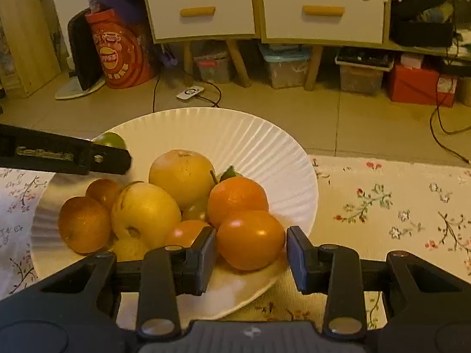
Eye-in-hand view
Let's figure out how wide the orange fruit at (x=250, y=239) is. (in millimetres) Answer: 34 mm
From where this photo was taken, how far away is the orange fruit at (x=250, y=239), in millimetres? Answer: 157 mm
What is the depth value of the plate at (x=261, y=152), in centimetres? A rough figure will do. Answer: 25 cm
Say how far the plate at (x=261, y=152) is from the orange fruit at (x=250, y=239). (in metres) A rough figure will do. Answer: 0.11 m
